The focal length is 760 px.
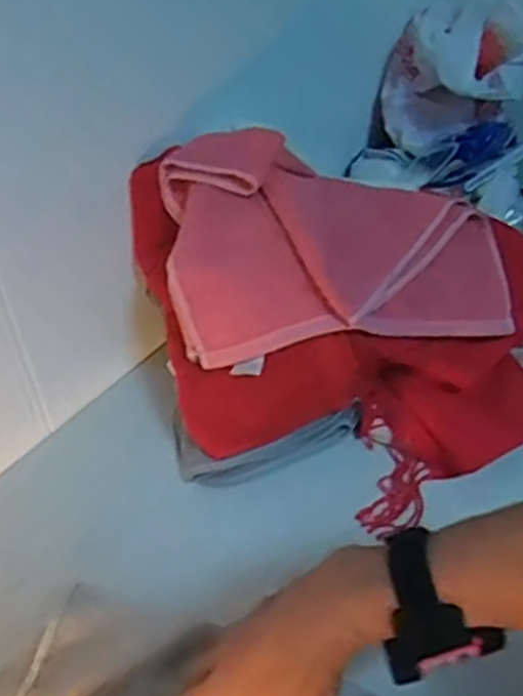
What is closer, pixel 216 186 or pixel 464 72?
pixel 216 186

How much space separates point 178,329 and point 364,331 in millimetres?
176

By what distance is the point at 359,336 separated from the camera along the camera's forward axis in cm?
68.6

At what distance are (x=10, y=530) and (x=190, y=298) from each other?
287mm

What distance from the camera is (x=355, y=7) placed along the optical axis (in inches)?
42.80

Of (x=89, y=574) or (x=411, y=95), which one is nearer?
(x=89, y=574)

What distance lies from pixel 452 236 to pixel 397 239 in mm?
55

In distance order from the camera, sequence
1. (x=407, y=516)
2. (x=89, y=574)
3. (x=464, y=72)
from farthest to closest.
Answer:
1. (x=464, y=72)
2. (x=89, y=574)
3. (x=407, y=516)

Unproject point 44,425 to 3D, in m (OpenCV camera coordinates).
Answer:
(-0.220, 0.078, 0.779)

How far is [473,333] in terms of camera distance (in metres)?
0.726

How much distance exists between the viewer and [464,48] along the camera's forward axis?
92.9 centimetres

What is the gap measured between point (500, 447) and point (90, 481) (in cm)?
39.7

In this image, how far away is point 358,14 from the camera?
1.064m

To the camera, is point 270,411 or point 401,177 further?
point 401,177

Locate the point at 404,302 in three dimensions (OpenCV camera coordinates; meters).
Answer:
(0.134, -0.043, 0.709)

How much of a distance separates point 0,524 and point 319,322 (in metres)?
0.364

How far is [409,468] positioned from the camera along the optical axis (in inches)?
27.63

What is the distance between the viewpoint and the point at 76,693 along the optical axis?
535 mm

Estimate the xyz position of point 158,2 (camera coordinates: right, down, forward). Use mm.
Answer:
(-162, -543, 1147)

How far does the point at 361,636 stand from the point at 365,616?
1.1 centimetres

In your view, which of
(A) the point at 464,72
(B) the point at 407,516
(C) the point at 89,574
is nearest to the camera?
(B) the point at 407,516

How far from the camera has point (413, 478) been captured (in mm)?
696

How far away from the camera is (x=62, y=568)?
2.447ft
